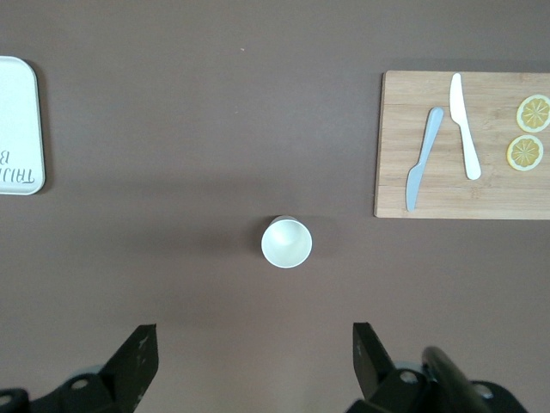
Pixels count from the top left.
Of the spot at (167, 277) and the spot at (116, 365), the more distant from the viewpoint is the spot at (167, 277).
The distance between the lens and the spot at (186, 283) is 602 mm.
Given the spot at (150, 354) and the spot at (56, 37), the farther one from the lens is the spot at (56, 37).
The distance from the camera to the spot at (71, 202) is 574 mm.
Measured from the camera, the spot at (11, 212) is 576 mm away.
